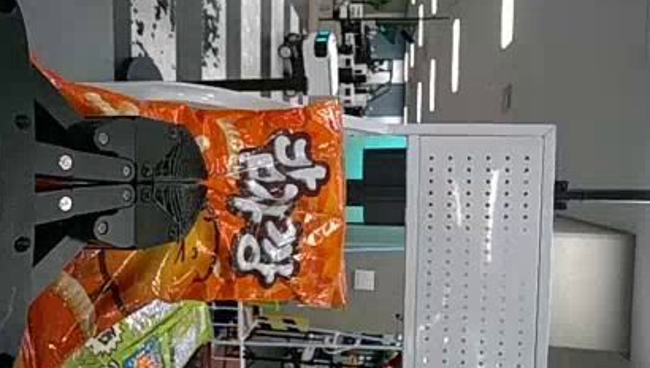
Find the depth of the orange bag at pixel (319, 254). In inches, please. No need to be exact.
About 10 in
I want to know how far pixel (314, 199) is from the camera. In inches, please. No need to be exact.
About 10 in
